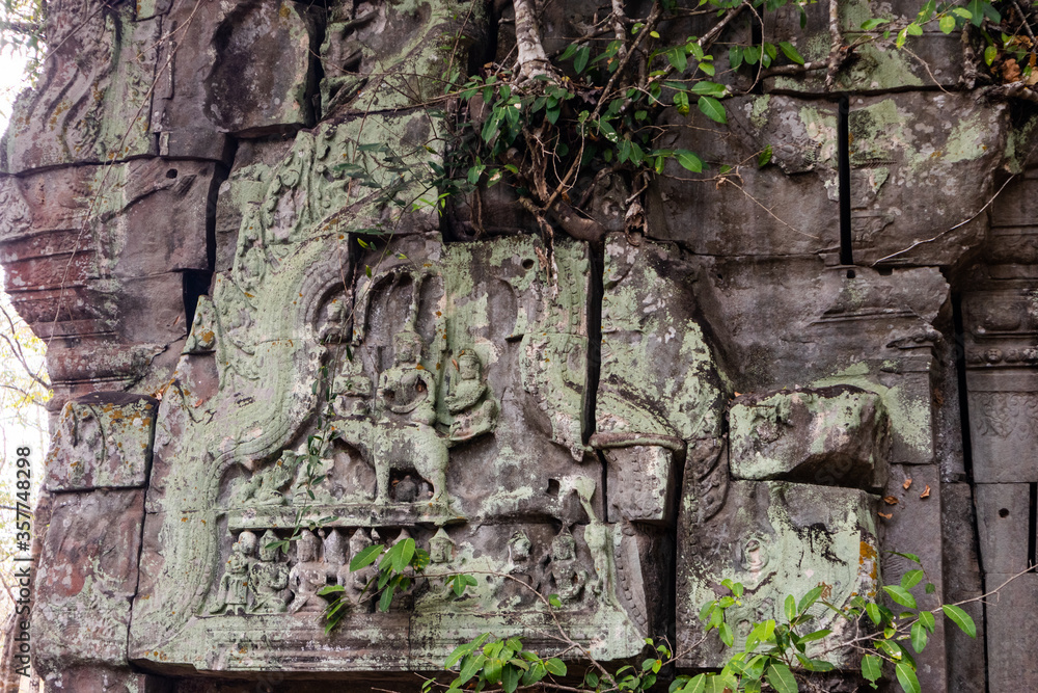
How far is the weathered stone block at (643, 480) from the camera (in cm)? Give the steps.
Edges: (639, 445), (639, 521)
Real size ~ 27.2 cm
Size in the image = 521 - 445 = 76 px
Focal length ~ 1030 px
Depth = focal length * real size / size in the image = 1030 * 27.2 / 76 = 368.6 cm
